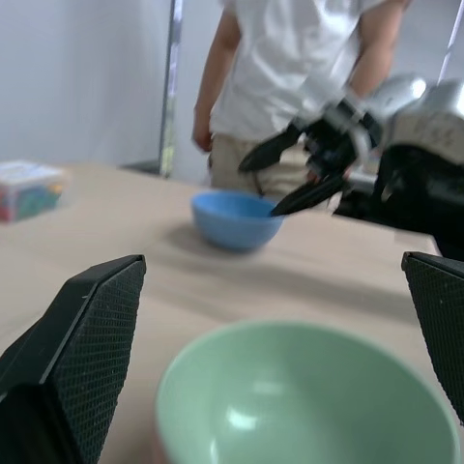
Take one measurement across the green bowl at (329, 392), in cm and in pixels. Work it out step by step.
True size ≈ 14.6 cm
Edge pixels: (158, 392), (435, 392)
Apparent size = 435 − 158 = 277 px
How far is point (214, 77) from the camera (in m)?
1.031
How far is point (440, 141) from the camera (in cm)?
34.8
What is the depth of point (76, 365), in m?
0.063
